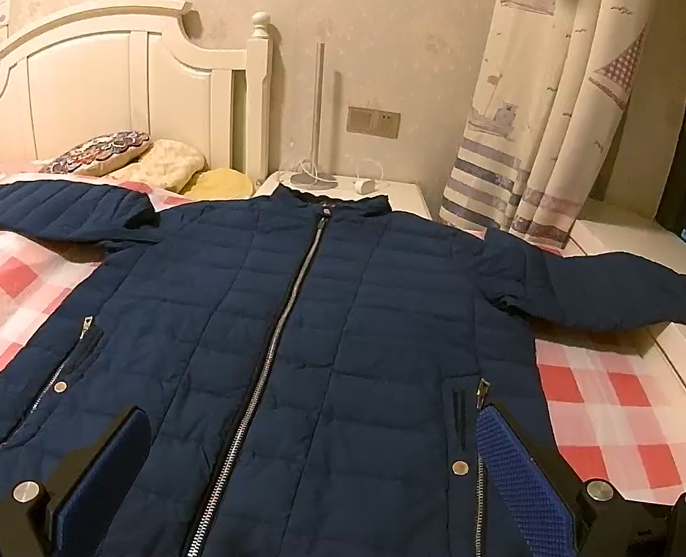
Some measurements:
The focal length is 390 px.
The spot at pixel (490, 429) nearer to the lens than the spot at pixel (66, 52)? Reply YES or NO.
YES.
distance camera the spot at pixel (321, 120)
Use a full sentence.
The camera is separated from the spot at pixel (321, 120) by 1177 millimeters.
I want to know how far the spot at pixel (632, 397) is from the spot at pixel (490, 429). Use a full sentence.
The direct distance between the spot at pixel (632, 397) and the spot at pixel (490, 429) works out to 375 millimeters.
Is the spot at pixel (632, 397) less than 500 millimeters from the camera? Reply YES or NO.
YES.
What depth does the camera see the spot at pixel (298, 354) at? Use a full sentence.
The distance between the lens and the spot at pixel (298, 354) is 327 millimeters.
